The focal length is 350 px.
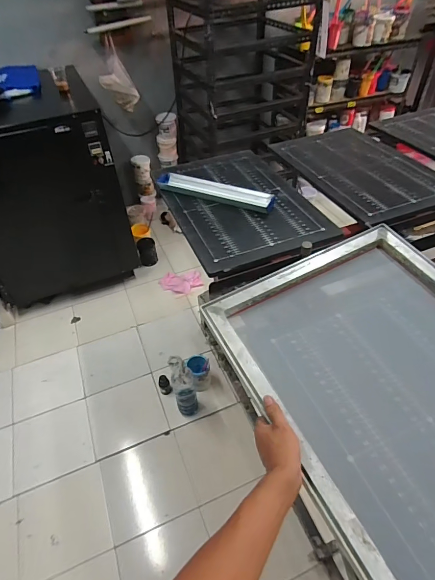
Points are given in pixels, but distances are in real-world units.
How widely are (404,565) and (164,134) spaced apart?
220.8cm

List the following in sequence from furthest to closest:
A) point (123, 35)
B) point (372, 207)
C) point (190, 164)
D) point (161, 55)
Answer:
1. point (161, 55)
2. point (123, 35)
3. point (190, 164)
4. point (372, 207)

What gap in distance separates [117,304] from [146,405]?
606 millimetres

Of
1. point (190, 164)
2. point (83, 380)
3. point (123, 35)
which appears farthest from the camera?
point (123, 35)

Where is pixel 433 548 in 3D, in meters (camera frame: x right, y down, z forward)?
(0.286, 0.343, 0.469)

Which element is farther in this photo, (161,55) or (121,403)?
(161,55)

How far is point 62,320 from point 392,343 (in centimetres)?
158.5

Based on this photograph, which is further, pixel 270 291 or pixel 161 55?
pixel 161 55

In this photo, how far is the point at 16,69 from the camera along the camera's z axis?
1616 millimetres

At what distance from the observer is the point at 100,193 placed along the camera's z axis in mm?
1578

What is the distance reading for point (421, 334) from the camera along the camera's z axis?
0.69 metres

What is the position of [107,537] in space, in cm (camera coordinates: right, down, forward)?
(-36.7, 82.8, 118.5)

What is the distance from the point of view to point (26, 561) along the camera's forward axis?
114.5cm

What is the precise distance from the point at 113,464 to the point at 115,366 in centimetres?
44.5

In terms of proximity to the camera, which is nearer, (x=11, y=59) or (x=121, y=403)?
(x=121, y=403)

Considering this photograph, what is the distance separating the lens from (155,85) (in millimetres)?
2038

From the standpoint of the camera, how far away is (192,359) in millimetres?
1540

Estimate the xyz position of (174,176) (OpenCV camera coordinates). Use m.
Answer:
(-0.140, -0.372, 1.159)

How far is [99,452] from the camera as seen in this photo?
4.558 ft

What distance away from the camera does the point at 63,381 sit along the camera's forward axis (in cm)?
159.8

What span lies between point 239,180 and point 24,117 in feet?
3.37

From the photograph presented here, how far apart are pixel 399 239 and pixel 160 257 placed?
152.7cm

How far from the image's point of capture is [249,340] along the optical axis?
75.2cm
